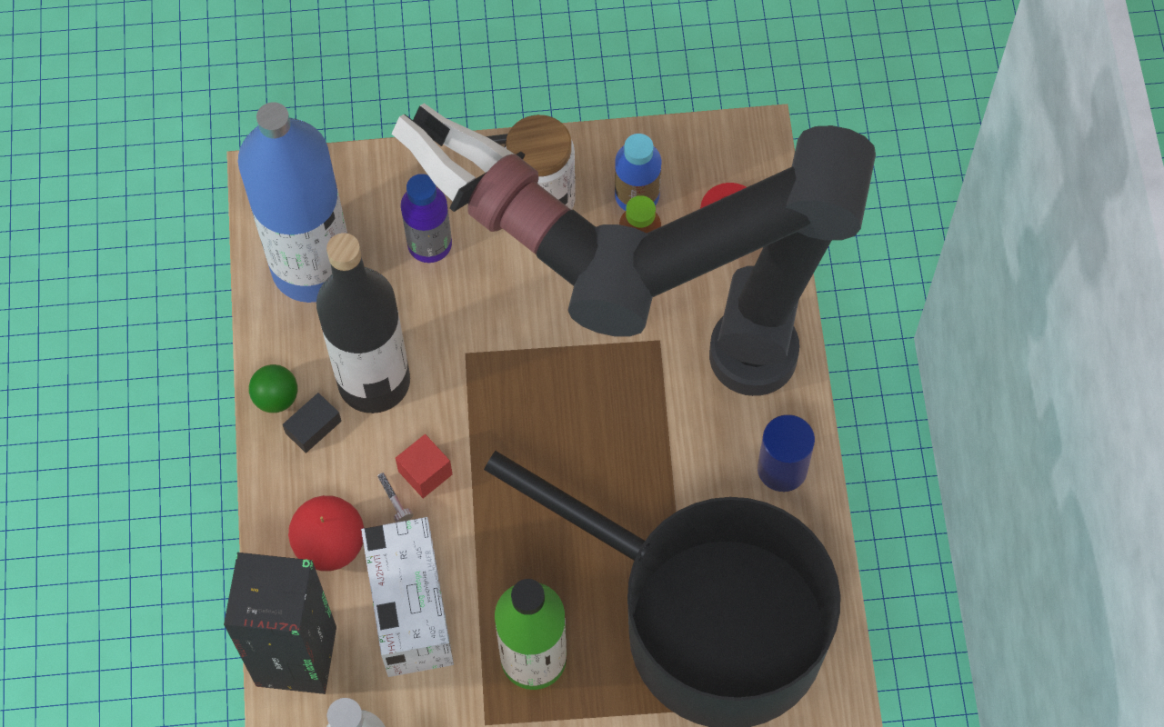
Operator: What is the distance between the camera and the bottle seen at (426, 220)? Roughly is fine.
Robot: 2.3 metres
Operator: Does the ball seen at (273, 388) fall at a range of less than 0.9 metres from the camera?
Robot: no
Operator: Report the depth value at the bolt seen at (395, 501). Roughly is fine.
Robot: 2.2 metres
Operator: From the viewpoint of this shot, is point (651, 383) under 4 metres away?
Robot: yes
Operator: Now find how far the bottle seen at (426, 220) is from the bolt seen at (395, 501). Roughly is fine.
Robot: 0.3 metres
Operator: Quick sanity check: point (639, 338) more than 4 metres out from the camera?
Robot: no
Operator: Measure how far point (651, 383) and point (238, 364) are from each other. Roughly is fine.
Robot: 0.4 metres
